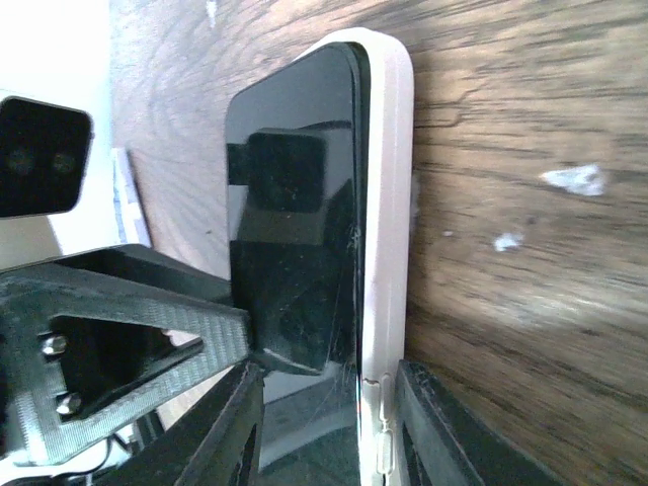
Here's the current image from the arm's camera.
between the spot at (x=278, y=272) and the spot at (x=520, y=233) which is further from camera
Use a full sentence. Between the spot at (x=278, y=272) and the spot at (x=520, y=233), the one lying at greater depth is the spot at (x=278, y=272).
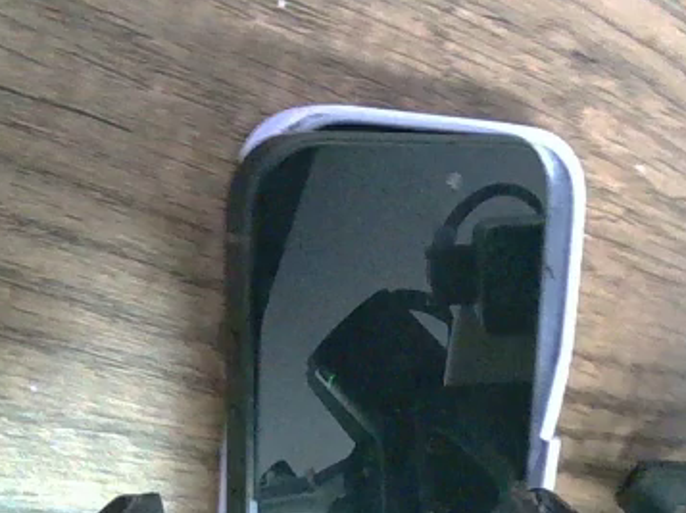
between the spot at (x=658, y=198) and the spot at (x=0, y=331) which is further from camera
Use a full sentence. Between the spot at (x=658, y=198) and the spot at (x=0, y=331), the one lying at greater depth is the spot at (x=658, y=198).
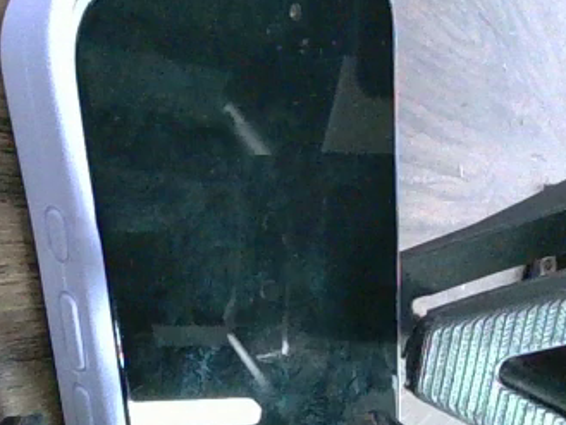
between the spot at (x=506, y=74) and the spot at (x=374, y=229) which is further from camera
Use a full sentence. Between the spot at (x=506, y=74) and the spot at (x=374, y=229), the one lying at greater depth is the spot at (x=506, y=74).
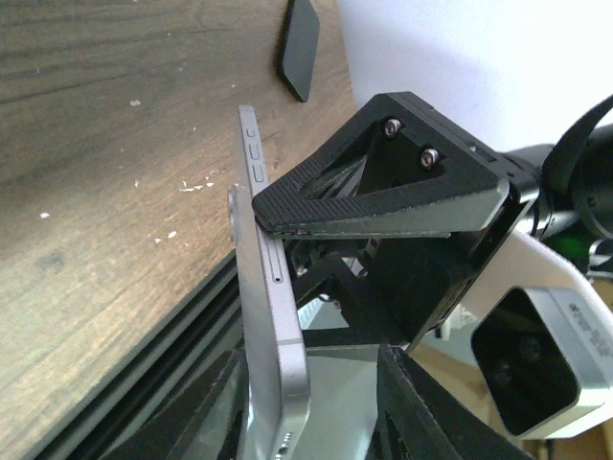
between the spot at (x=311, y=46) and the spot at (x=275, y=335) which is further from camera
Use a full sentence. Between the spot at (x=311, y=46) and the spot at (x=275, y=335), the one lying at greater depth is the spot at (x=311, y=46).
